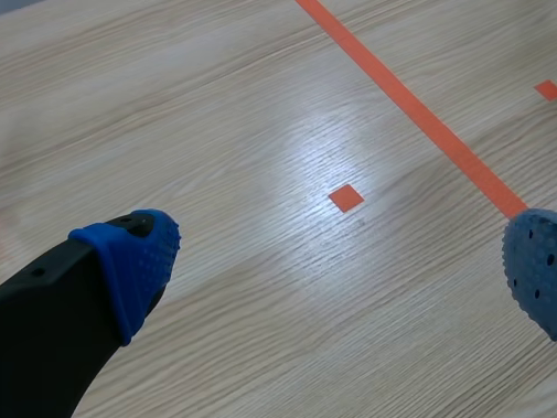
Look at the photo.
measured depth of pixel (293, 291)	30.1 centimetres.
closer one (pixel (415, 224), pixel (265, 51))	Pixel (415, 224).
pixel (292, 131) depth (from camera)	37.1 centimetres.
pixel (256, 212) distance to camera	33.5 centimetres.
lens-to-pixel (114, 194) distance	35.4 centimetres.
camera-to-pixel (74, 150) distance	38.1 centimetres.
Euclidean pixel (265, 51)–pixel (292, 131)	10.5 centimetres.
